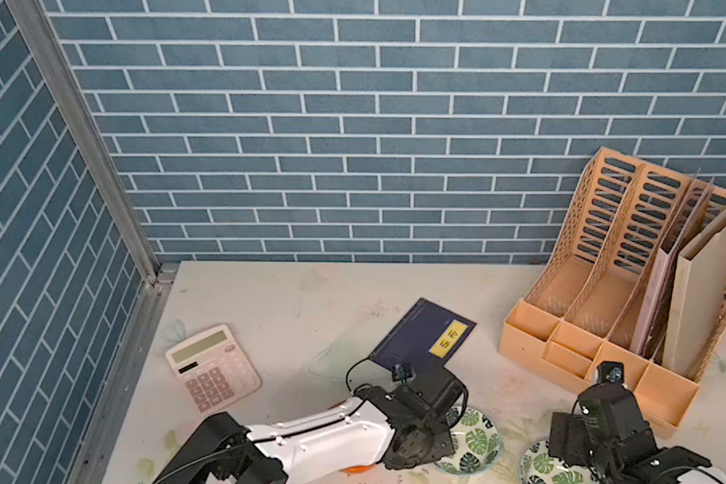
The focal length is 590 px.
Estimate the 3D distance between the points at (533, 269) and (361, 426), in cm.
73.3
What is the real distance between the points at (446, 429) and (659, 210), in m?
0.588
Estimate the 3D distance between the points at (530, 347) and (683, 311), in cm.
25.1
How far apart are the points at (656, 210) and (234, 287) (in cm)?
83.1
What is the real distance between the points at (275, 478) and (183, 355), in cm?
63.6
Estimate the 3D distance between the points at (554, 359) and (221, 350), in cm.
59.5
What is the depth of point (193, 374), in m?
1.040
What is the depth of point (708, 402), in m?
1.040
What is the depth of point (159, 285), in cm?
123.7
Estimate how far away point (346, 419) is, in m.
0.606
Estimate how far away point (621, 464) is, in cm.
67.7
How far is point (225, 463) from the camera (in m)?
0.527
